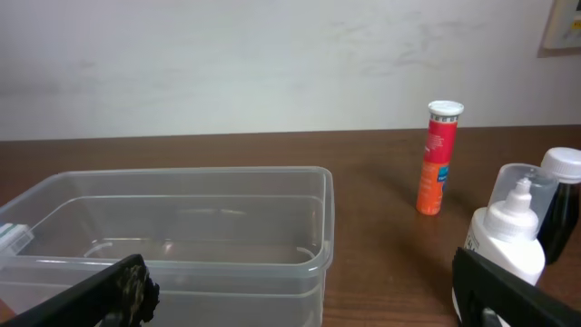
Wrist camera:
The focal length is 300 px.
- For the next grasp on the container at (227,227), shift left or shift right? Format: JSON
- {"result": "left"}
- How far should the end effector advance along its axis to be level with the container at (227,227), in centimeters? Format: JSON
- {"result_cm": 20.7}
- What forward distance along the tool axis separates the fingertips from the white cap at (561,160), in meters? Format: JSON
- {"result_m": 0.154}
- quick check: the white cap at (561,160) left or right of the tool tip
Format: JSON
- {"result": "right"}
